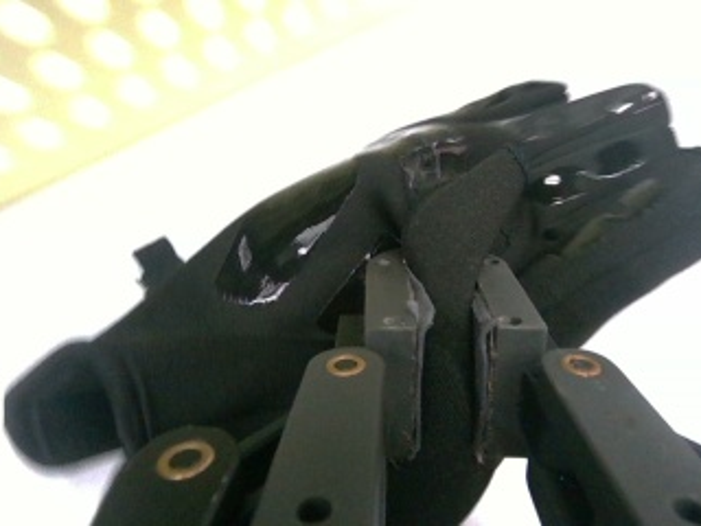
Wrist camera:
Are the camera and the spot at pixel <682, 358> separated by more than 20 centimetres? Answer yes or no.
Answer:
no
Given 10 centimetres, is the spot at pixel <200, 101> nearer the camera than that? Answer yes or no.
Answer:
no
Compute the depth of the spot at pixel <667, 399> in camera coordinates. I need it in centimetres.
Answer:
about 12.6 centimetres
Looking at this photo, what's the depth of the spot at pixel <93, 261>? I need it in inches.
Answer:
about 6.1 inches
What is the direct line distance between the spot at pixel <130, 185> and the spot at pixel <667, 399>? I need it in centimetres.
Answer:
about 17.9 centimetres
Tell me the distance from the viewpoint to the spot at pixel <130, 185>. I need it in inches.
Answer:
about 6.5 inches
